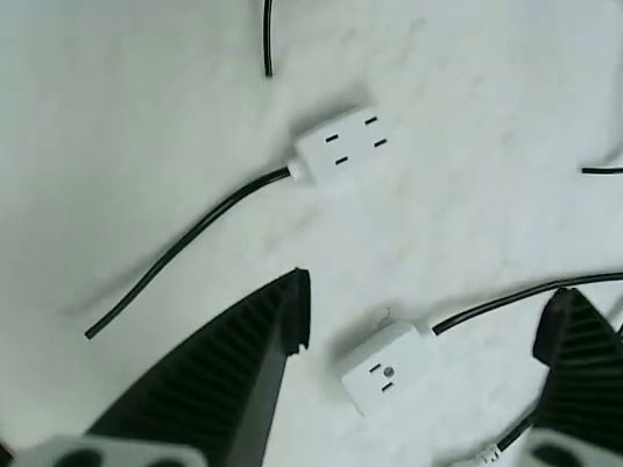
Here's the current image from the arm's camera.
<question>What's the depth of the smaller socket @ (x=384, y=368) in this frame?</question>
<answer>About 27.1cm</answer>
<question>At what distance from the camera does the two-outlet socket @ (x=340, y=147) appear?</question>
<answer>About 26.1cm</answer>
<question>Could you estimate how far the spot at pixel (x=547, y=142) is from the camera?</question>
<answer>About 28.8cm</answer>
